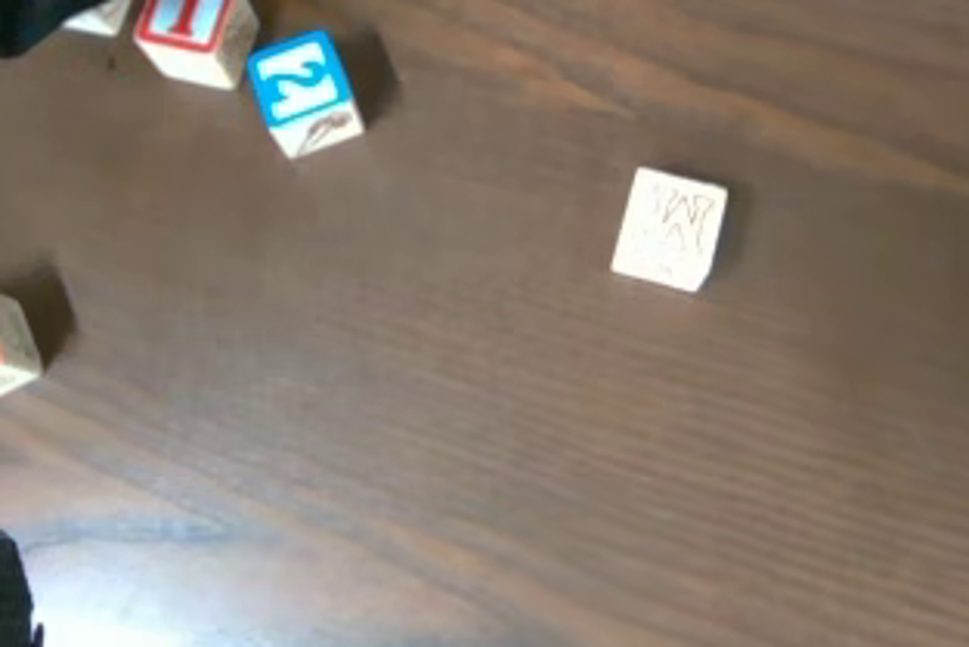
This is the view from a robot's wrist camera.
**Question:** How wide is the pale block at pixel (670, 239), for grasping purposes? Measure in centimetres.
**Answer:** The pale block at pixel (670, 239) has a width of 3.0 centimetres.

